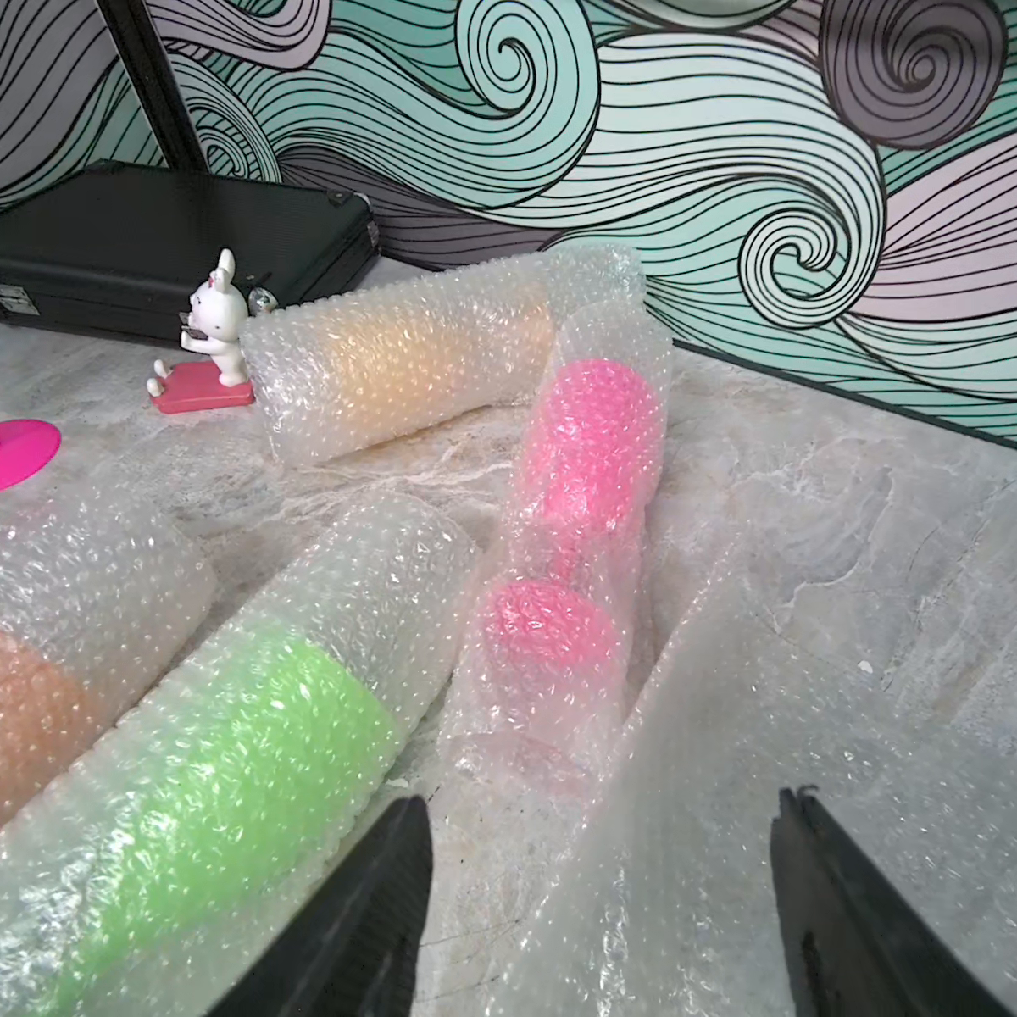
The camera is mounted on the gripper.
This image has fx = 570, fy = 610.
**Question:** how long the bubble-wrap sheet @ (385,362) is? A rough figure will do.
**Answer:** about 31 cm

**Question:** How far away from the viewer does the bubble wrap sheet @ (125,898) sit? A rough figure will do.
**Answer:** about 19 cm

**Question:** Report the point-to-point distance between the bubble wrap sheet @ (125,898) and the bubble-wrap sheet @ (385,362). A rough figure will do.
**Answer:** about 30 cm

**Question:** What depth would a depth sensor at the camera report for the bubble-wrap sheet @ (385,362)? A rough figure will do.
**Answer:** about 40 cm

